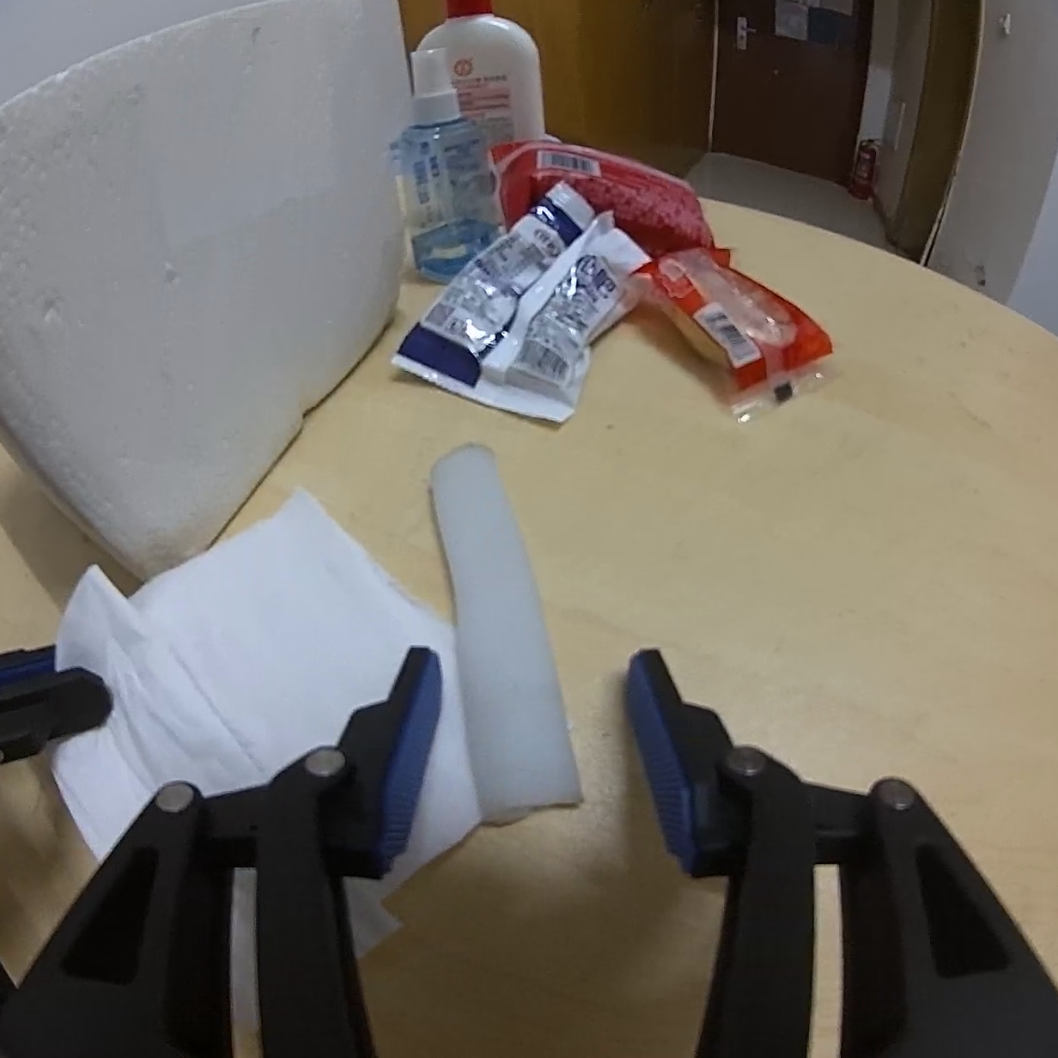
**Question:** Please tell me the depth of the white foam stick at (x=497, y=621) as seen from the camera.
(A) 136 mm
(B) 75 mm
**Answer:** A

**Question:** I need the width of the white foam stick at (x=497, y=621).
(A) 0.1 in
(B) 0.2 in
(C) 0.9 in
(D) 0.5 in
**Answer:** C

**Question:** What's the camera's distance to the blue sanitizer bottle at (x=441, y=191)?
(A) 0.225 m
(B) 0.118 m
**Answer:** A

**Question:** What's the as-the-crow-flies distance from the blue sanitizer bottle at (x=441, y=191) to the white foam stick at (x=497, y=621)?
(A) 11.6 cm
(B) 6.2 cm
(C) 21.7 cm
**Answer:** C

